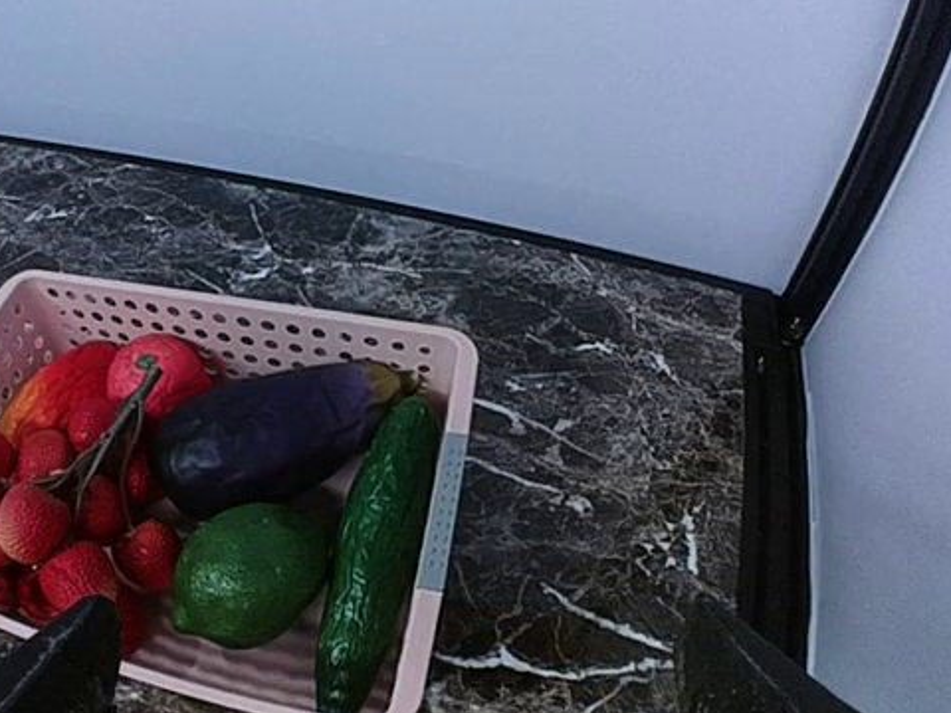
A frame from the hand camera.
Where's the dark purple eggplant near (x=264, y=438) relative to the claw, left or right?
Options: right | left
left
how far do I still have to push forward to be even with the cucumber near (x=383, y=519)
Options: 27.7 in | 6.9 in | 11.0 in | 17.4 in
6.9 in
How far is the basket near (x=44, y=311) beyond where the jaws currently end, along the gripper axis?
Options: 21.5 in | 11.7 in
11.7 in
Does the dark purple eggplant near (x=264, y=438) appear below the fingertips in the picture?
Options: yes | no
no
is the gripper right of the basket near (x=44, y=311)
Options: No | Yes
Yes
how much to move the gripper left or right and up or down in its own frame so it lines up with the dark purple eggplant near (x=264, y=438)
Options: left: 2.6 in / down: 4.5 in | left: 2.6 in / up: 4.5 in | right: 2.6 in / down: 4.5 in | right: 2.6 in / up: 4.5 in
left: 2.6 in / down: 4.5 in
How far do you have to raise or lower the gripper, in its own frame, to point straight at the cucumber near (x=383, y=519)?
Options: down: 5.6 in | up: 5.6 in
down: 5.6 in
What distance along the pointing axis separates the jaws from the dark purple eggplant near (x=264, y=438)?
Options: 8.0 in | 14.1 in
8.0 in
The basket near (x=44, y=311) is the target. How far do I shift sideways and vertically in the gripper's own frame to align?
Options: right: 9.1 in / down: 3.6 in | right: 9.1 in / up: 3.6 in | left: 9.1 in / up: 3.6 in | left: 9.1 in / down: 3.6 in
left: 9.1 in / down: 3.6 in
